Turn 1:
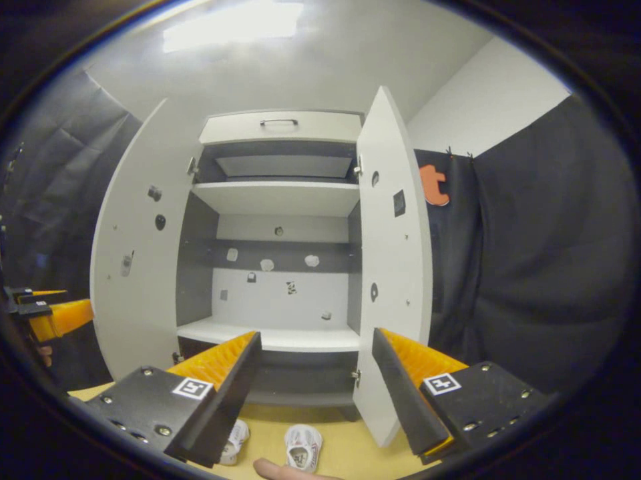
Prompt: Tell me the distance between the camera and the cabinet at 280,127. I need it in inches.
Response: around 24 inches

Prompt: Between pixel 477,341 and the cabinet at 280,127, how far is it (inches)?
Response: around 59 inches

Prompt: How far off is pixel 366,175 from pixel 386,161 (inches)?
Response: around 5 inches

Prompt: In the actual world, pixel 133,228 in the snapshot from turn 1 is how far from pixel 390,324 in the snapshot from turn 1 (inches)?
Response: around 20 inches

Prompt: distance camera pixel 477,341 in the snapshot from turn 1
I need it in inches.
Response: around 34 inches

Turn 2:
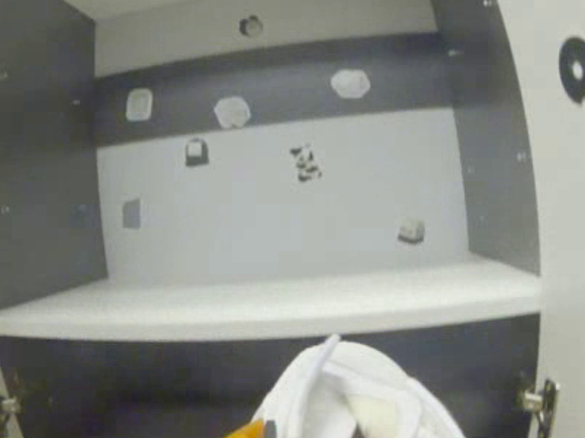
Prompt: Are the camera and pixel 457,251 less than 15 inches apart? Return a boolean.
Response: false

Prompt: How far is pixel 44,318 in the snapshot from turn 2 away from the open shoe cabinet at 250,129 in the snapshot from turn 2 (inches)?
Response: around 15 inches

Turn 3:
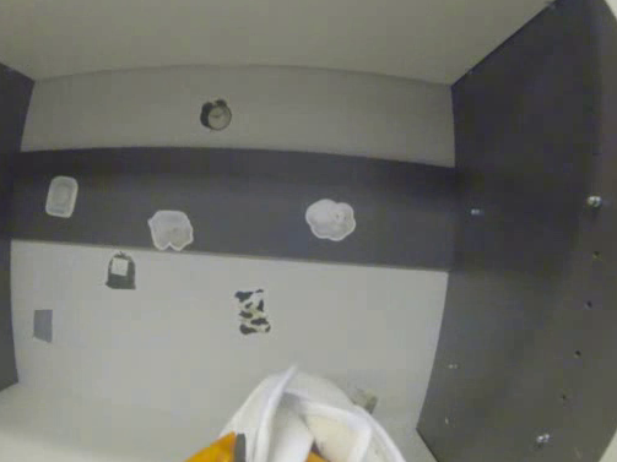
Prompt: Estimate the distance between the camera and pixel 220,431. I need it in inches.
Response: around 15 inches

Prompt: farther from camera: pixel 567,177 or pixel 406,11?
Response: pixel 406,11

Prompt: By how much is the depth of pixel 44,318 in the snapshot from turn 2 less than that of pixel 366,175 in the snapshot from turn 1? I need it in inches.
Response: 4 inches

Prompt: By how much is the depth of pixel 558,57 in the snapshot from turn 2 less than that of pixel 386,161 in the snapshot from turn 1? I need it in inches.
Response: 5 inches

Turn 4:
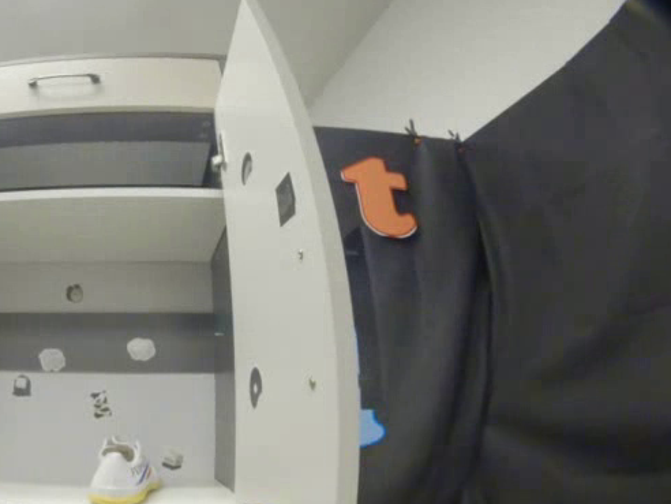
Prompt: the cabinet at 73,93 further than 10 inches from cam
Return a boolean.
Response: true

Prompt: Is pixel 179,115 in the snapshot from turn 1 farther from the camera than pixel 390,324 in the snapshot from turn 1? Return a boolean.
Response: true

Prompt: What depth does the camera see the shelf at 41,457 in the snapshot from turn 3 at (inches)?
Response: around 9 inches

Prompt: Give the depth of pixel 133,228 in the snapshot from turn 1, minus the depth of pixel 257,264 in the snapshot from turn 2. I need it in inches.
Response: -14 inches

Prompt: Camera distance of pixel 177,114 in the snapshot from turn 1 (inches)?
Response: around 14 inches

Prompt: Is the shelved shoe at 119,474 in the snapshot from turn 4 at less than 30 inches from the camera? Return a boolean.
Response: true

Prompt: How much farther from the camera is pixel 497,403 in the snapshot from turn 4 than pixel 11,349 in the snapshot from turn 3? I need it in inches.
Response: 30 inches

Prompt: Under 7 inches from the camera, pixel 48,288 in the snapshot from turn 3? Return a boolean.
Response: false

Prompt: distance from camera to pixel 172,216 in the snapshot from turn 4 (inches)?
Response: around 25 inches

